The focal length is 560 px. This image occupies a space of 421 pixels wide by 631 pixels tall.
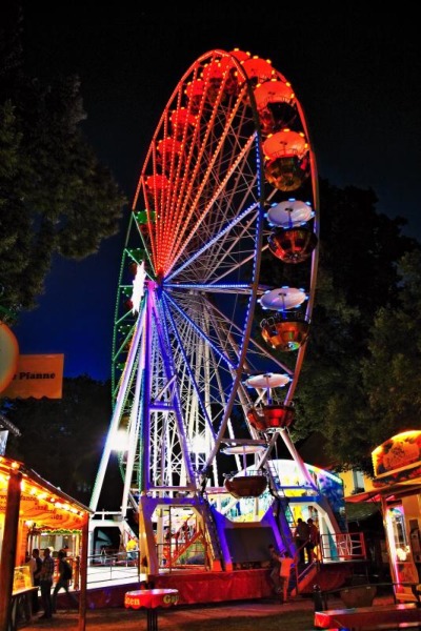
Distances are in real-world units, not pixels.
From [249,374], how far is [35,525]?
888 centimetres

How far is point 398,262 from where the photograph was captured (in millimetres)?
18094

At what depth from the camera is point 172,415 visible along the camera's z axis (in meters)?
24.2

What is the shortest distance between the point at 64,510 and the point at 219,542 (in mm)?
6559

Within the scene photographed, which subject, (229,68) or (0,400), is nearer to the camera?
(0,400)

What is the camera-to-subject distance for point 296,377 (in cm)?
1708

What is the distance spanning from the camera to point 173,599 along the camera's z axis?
390 inches

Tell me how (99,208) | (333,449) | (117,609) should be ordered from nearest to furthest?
1. (117,609)
2. (99,208)
3. (333,449)

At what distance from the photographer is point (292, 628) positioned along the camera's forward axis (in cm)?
1002

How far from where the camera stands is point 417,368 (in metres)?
16.5

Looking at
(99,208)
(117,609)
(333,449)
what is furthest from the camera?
(333,449)

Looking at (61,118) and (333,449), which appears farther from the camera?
(333,449)

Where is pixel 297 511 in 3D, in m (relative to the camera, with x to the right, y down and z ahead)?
(3.34, 7.54, 21.42)

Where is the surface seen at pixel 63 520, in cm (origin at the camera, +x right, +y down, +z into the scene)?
(-349, 487, 1327)

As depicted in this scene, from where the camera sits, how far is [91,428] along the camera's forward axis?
39250mm

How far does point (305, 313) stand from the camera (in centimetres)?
1739

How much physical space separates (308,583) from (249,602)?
168 centimetres

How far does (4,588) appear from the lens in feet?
18.9

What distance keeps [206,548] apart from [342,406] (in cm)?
770

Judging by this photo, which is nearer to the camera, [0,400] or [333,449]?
[0,400]

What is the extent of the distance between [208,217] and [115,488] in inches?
1082

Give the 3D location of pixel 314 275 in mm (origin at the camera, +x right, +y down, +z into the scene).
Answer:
(3088, -1207, 16609)

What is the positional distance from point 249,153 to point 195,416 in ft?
39.6
